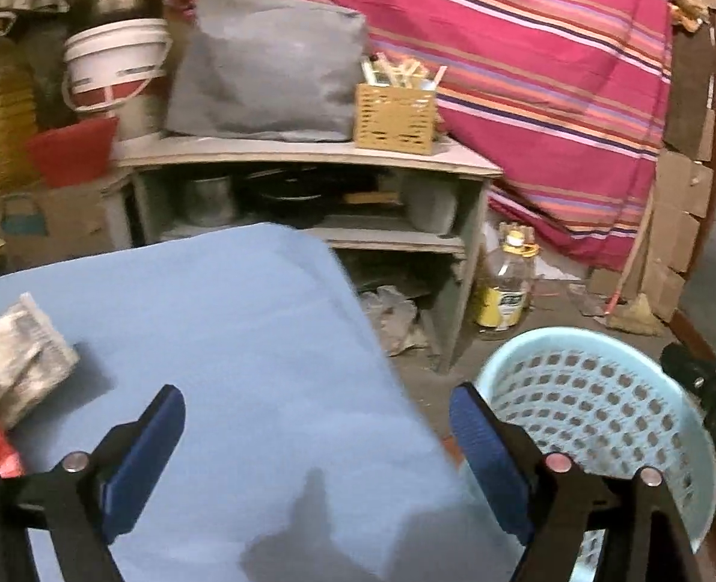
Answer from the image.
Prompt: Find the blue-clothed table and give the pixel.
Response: (253, 344)

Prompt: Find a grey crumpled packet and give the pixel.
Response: (20, 356)

